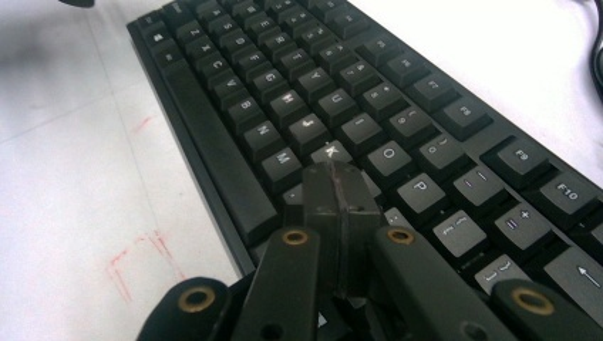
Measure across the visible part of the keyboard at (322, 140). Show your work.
True span: about 18.6 cm
Edge pixels: (168, 118), (587, 180)
Span in pixels = sqrt((587 - 168)^2 + (180 - 118)^2) = 424 px
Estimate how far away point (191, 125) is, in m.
0.153
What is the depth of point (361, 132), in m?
0.134
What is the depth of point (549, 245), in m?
0.104
